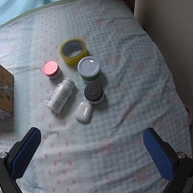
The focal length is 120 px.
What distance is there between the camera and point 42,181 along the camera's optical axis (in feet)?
0.927

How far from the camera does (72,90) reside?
381mm

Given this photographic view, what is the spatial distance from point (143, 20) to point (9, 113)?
0.899m

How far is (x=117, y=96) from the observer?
0.360 m

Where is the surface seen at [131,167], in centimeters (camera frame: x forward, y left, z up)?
(28.9, -10.1, -20.0)

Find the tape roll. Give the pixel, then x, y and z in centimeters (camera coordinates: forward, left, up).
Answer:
[73,52], at (42.5, 8.3, 16.5)

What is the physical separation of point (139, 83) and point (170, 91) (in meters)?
0.123

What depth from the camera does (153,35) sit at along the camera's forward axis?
609mm

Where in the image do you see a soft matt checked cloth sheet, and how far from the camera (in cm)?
(110, 146), 31.1 cm

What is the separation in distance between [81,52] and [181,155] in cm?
38.3

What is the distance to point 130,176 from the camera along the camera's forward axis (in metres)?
0.281

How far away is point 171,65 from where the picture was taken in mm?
531

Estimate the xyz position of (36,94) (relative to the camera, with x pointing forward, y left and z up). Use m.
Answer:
(0.385, 0.207, 0.007)

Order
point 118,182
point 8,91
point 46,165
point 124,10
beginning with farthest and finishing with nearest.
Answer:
point 124,10 > point 8,91 > point 46,165 > point 118,182

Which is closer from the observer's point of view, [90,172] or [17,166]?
[17,166]

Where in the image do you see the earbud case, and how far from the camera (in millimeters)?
[83, 111], 341 millimeters

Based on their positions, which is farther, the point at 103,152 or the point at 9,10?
the point at 9,10

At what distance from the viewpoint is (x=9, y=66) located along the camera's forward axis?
0.425 meters

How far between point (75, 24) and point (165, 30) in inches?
18.00

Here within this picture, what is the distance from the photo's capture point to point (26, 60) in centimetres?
42.8
